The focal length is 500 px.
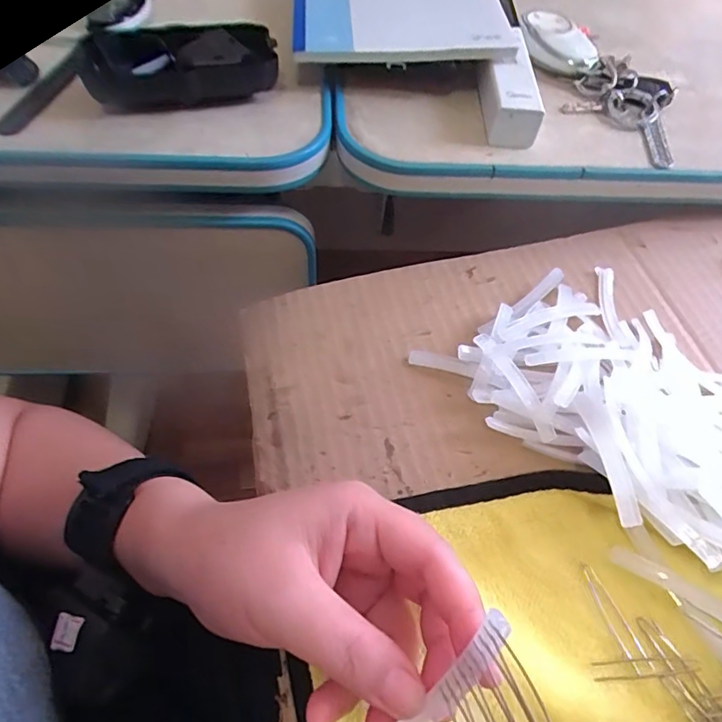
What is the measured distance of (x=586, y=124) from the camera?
1.124ft

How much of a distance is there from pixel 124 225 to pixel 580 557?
327 millimetres

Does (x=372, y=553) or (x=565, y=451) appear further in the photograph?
(x=565, y=451)

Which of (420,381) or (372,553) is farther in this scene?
(420,381)

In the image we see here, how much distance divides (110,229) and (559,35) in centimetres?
34.5

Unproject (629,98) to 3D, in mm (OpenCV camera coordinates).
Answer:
(185, -181, 347)

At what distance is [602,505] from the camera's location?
0.24 metres

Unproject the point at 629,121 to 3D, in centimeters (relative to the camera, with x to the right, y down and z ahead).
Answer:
(18.2, -16.3, 34.3)

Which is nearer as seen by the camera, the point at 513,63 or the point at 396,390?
the point at 396,390

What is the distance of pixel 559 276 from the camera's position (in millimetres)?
312

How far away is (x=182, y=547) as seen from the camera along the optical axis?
189 mm

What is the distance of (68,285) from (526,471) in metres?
0.34

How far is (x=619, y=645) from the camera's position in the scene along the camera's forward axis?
210 mm

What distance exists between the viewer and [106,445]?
30.0cm

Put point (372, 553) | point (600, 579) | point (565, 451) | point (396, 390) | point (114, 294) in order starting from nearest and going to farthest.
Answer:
point (372, 553) → point (600, 579) → point (565, 451) → point (396, 390) → point (114, 294)

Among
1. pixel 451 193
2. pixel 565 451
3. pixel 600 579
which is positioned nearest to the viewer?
pixel 600 579

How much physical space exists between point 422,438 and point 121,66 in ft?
0.91

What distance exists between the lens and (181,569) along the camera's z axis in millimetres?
189

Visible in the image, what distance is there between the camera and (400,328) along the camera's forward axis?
303 mm

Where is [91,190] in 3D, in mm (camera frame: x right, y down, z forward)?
(-162, -103, 302)

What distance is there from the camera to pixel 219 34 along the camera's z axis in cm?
32.2

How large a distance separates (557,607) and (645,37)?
0.45 metres

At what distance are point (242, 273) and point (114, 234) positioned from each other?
0.10m
